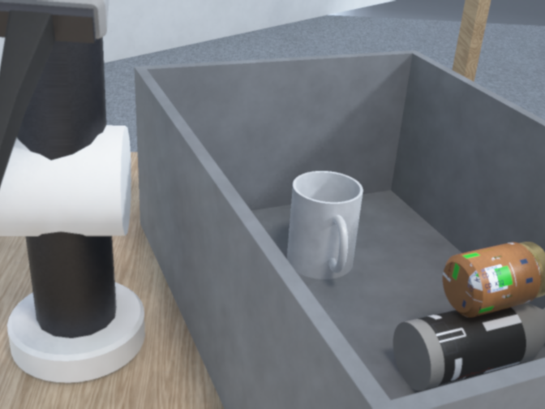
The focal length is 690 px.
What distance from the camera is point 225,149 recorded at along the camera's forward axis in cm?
92.8

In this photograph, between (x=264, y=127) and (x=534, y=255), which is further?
(x=264, y=127)

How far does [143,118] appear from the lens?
833 mm

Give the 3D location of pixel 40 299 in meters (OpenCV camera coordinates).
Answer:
(-0.223, 0.091, 0.670)

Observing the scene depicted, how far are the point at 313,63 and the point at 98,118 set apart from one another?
387mm

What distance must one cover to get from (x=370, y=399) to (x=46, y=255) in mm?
374

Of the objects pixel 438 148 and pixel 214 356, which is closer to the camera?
pixel 214 356

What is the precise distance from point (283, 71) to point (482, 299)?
1.339 feet

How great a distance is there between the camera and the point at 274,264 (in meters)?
0.483

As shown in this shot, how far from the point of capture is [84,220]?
61.0 cm

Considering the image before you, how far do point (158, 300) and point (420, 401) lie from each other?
18.68 inches

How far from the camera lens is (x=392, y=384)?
0.695 meters

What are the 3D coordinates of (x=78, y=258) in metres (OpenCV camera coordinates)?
(-0.179, 0.050, 0.641)

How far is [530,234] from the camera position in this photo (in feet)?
2.605

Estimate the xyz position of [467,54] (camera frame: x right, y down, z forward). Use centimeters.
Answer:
(75.9, -58.3, 268.2)

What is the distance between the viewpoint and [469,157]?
2.891 ft

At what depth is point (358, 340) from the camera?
75.2cm

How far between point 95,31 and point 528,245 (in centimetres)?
49.9

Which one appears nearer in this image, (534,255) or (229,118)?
(534,255)

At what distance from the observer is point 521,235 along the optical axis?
80.8 centimetres

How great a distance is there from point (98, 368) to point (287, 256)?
0.293 m
